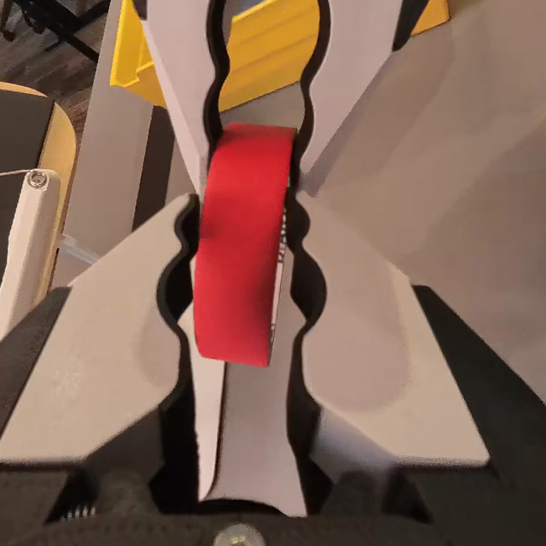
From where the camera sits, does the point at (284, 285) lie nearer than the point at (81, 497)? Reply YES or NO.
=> NO.
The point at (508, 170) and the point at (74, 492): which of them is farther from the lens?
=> The point at (508, 170).
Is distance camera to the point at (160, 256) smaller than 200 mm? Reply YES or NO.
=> YES.
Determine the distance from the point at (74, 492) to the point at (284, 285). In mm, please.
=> 308 mm.
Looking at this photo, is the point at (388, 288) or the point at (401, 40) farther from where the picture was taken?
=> The point at (401, 40).
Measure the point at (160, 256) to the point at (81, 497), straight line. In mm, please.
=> 51 mm.
